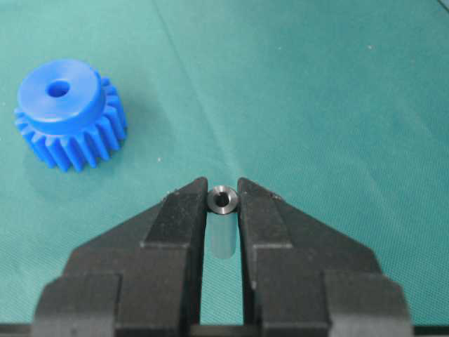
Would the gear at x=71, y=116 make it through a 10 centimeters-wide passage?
yes
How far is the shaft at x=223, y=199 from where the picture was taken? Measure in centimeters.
14.6 centimeters
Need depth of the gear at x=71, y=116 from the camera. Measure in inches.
10.3 inches
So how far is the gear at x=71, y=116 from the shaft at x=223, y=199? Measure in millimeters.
151 millimeters
